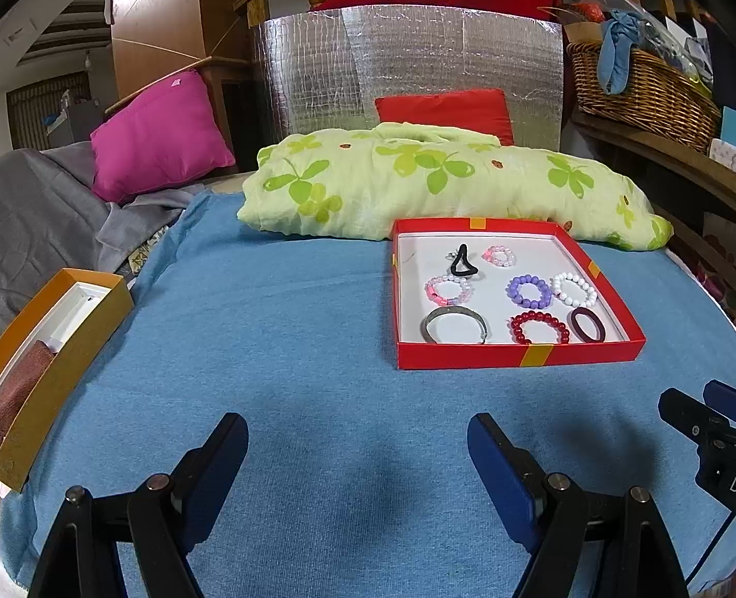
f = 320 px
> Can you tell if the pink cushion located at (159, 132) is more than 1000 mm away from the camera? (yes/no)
No
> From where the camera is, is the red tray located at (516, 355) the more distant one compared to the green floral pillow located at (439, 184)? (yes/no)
No
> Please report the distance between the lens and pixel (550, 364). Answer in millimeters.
255 mm
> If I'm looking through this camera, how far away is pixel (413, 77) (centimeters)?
83.8 cm
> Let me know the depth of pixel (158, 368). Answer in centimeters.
29.4 cm
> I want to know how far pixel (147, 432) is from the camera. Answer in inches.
9.0 in
